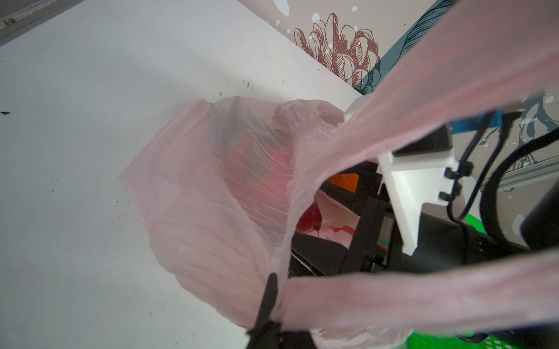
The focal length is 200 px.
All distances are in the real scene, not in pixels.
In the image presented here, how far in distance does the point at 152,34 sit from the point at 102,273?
309 millimetres

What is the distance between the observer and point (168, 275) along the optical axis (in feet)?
0.634

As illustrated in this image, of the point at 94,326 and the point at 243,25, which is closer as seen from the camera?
the point at 94,326

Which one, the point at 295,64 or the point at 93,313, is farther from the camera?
the point at 295,64

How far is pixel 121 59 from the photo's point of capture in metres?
0.260

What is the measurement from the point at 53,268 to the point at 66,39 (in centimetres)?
24.7

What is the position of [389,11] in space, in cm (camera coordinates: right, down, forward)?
(24.6, -32.6, 43.1)

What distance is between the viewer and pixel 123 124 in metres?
0.229

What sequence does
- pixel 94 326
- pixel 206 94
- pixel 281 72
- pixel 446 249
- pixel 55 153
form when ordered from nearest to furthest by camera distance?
pixel 446 249, pixel 94 326, pixel 55 153, pixel 206 94, pixel 281 72

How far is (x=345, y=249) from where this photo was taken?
123mm

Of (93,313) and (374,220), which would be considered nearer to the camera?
(374,220)

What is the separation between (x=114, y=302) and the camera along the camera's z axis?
0.554ft

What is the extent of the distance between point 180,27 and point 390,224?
40.8cm

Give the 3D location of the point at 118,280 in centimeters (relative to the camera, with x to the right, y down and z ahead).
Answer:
(-14.3, 9.2, 17.5)

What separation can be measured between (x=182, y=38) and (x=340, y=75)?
403mm

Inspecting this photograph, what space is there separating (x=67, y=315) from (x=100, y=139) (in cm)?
15.2

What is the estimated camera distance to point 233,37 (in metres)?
0.388

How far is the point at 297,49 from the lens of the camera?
1.600 feet

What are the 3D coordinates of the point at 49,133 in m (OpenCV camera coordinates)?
(-0.226, -0.034, 0.193)

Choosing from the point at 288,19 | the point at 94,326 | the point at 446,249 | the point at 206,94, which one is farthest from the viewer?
the point at 288,19

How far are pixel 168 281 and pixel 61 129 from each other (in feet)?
0.591

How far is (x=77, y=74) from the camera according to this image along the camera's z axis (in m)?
0.227

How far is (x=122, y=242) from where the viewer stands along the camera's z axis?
0.613 ft
